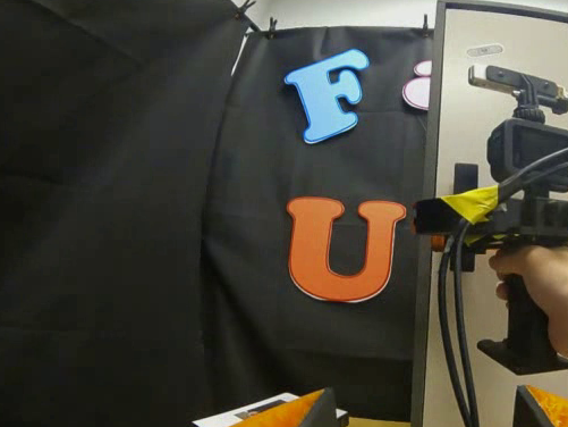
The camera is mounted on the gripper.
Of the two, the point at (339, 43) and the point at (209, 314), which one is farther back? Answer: The point at (339, 43) is farther.
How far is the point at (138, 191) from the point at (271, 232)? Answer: Just about 38.1 centimeters.
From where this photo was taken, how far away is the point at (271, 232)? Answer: Roughly 96.5 centimeters.
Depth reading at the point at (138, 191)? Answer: That's 89.8 centimeters.
